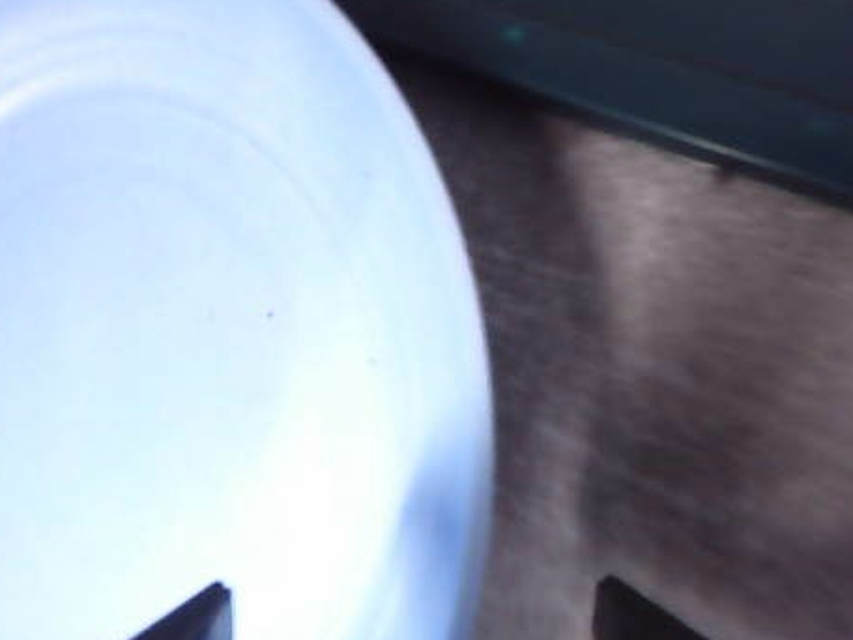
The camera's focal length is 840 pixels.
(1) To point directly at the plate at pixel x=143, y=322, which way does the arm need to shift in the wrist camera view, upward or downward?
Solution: For pointing at the plate, the required shift in the wrist image is up.
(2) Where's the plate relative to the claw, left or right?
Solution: With respect to the fingers, the plate is located on the left.
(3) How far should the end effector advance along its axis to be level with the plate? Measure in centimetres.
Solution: Only counting the approach direction, the plate is forward of the fingertip plane by 6.1 cm.
